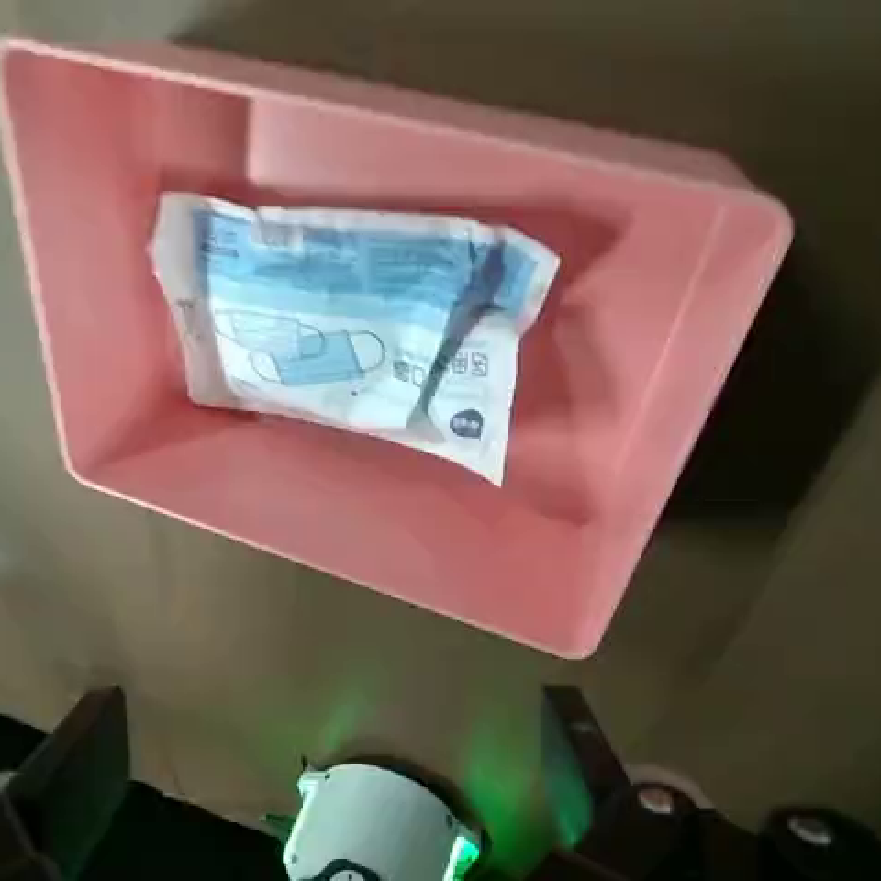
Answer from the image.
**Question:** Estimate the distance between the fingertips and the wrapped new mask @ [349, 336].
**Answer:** 27.0cm.

